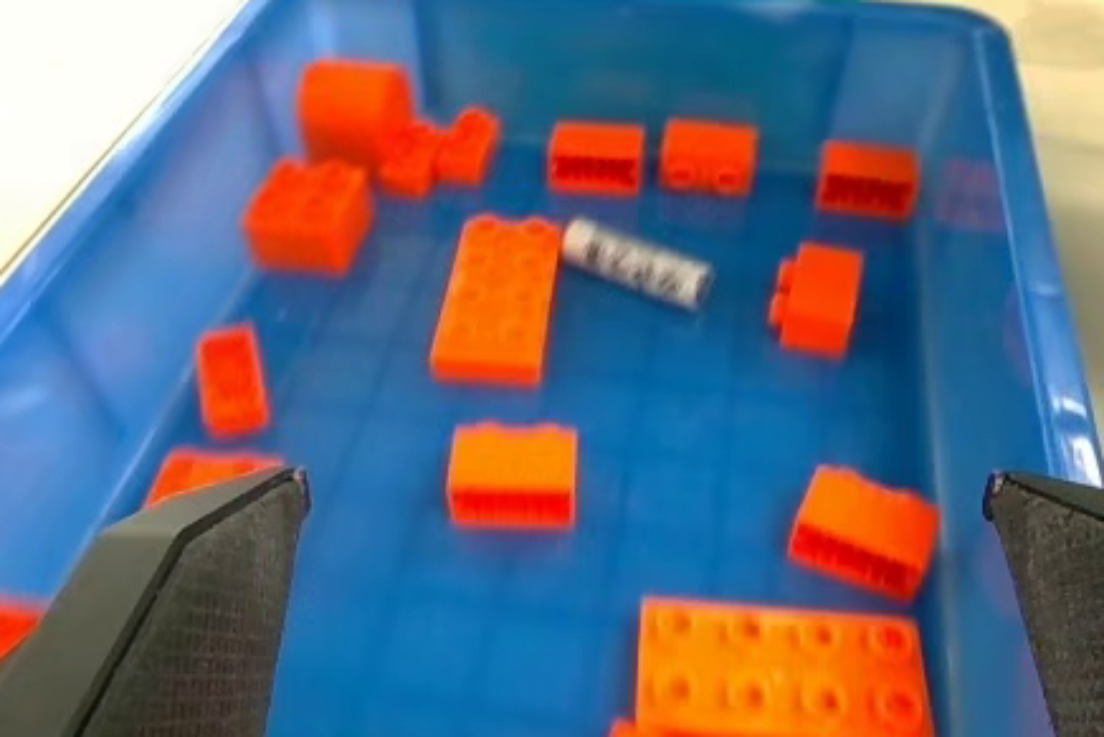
width of the long orange brick?
Answer:
3 cm.
Which lies at a shorter distance from the camera: the blue bin or the long orange brick?
Answer:
The blue bin.
How far is the blue bin located from the long orange brick?
Answer:
14 cm.
